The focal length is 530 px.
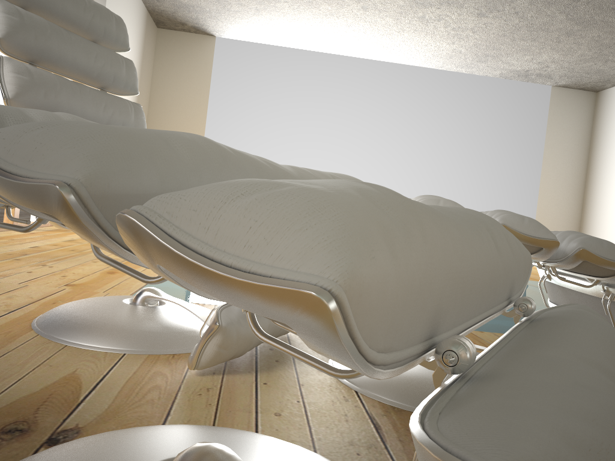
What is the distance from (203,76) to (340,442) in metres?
6.47

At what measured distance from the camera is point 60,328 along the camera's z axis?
128cm

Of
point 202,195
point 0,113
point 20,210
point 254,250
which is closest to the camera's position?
point 254,250

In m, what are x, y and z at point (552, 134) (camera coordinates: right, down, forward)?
(3.35, -1.09, 7.27)

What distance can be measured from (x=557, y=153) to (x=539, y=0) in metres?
3.12

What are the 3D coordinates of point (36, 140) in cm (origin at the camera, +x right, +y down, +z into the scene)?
(-16, -4, 31)

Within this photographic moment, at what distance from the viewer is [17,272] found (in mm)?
2084

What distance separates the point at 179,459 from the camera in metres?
0.56

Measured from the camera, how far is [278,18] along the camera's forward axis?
5900 mm

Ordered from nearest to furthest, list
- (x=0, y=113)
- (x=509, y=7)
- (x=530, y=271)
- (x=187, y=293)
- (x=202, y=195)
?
(x=202, y=195), (x=0, y=113), (x=530, y=271), (x=187, y=293), (x=509, y=7)

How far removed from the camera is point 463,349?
0.30 m

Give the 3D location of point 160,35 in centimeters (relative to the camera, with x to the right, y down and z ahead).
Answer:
(-187, -227, 676)

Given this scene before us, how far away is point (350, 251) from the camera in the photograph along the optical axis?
0.72 ft

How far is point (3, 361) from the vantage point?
3.52ft

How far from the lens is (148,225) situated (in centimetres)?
24

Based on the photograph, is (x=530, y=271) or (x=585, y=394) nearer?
(x=585, y=394)

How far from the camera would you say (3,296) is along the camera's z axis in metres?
1.65

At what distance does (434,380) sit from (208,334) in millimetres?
851

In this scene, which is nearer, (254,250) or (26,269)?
(254,250)

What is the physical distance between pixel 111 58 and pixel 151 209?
1609 millimetres

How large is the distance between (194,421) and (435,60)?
6.54 meters

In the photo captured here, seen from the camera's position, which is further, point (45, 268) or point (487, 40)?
point (487, 40)

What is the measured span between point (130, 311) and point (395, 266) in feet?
4.10
